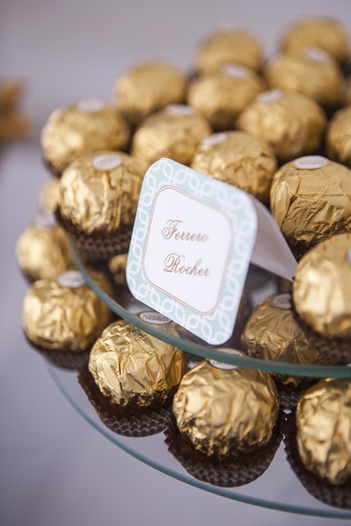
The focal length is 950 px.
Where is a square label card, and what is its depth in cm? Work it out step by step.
Position in the image: (198, 248)
Edge pixels: (172, 160), (226, 339)
Span in pixels = √((226 - 172)² + (339 - 160)²) = 187 px
Actual span ≈ 5.1 cm
Distance from the camera = focal length · actual span / span in pixels = 950 · 5.1 / 187 = 25.9 cm
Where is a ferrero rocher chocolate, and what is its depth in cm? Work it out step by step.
Position in the image: (225, 408)
Edge pixels: (173, 401), (276, 415)
Span in pixels = √((276 - 173)² + (415 - 401)²) = 104 px
Actual span ≈ 3.0 cm
Distance from the camera = focal length · actual span / span in pixels = 950 · 3.0 / 104 = 27.4 cm
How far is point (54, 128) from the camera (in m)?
0.344
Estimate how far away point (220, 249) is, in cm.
25.1
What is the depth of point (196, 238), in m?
0.259
